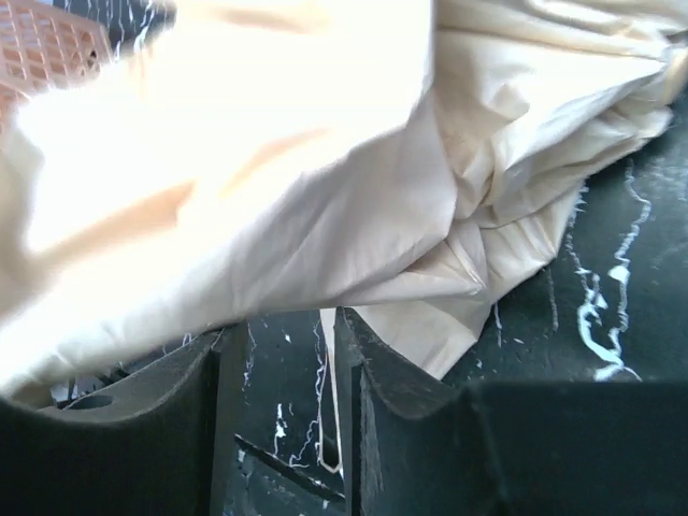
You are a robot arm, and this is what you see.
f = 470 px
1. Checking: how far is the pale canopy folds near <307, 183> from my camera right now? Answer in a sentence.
The distance from the camera to the pale canopy folds near <307, 183> comes out to 12.0 centimetres.
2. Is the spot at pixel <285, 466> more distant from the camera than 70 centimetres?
No
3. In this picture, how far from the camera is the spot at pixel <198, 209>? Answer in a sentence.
In camera coordinates, the spot at pixel <198, 209> has a depth of 12.1 centimetres.
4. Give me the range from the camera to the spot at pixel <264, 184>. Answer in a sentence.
The z-distance from the camera to the spot at pixel <264, 184> is 11.9 centimetres.
